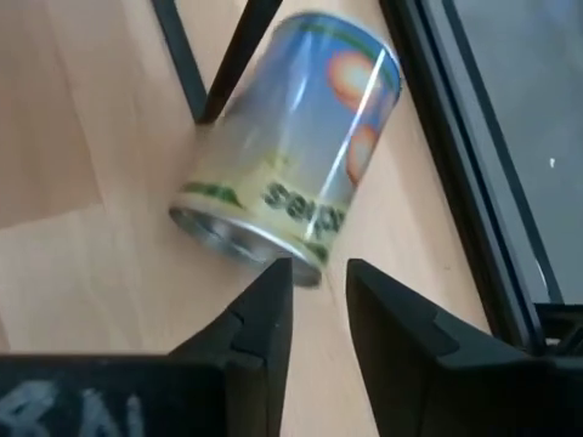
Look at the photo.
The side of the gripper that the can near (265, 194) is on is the left.
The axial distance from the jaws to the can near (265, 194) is 0.037 m.
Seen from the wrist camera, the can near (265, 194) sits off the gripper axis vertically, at 0.015 m up.
